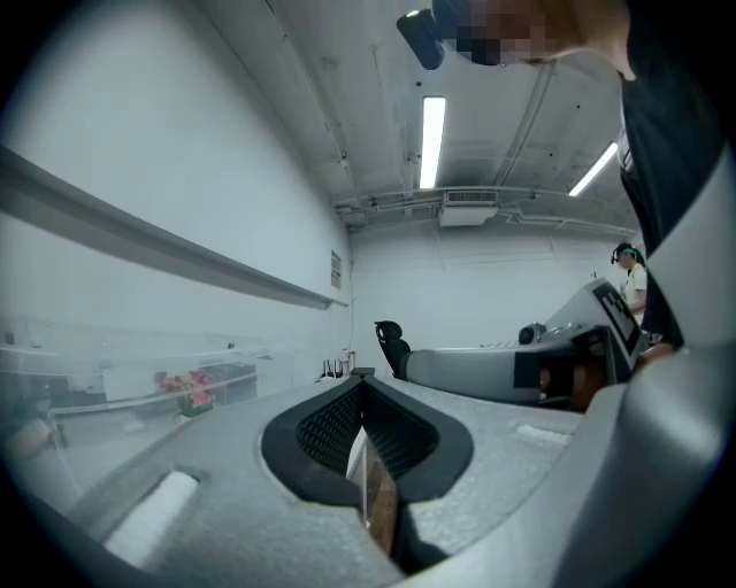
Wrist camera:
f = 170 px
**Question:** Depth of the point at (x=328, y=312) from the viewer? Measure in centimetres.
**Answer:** roughly 258.6 centimetres

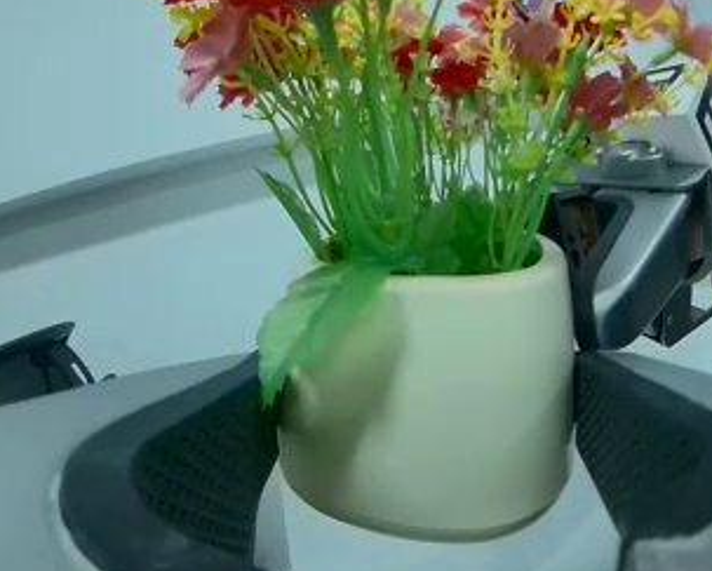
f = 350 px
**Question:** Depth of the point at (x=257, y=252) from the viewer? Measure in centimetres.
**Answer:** roughly 106.6 centimetres

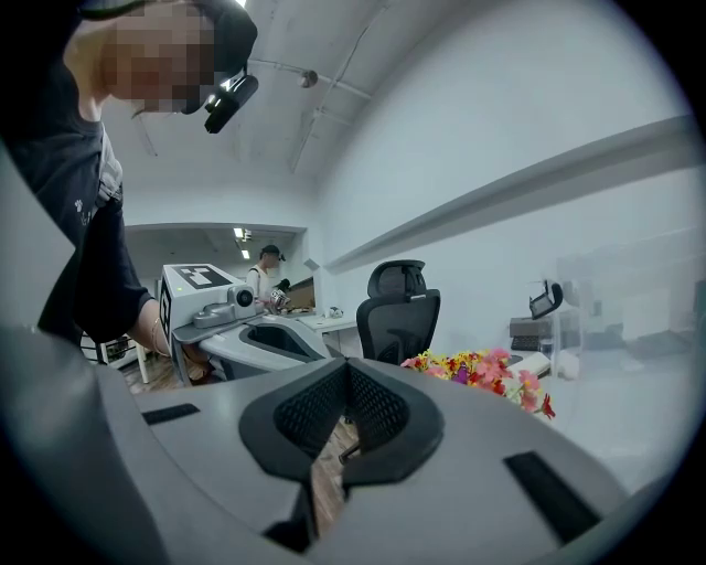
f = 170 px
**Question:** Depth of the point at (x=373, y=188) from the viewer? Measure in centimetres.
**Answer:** roughly 138.5 centimetres

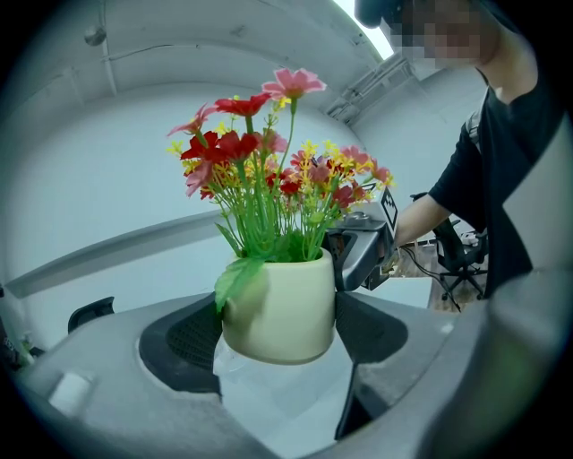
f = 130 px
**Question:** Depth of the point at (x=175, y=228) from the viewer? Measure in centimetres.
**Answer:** roughly 79.7 centimetres

